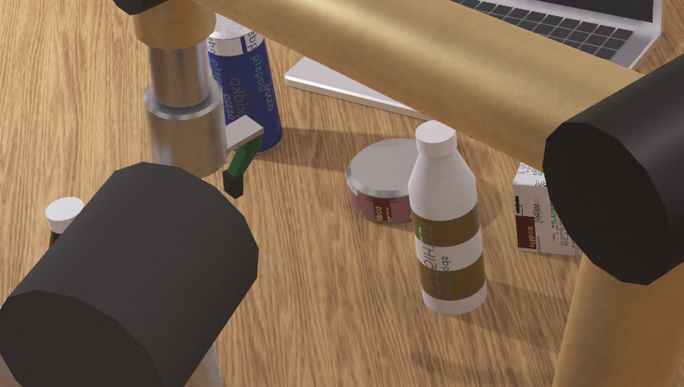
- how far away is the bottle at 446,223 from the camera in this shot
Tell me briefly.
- 44.0 inches from the camera.
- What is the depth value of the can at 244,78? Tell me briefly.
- Around 52.5 inches.
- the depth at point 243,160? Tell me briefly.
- Roughly 45.3 inches from the viewpoint.
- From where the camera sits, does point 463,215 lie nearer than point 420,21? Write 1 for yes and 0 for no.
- 0
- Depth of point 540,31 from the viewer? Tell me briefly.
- Approximately 57.9 inches.
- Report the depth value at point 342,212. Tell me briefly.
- The depth is 51.2 inches.
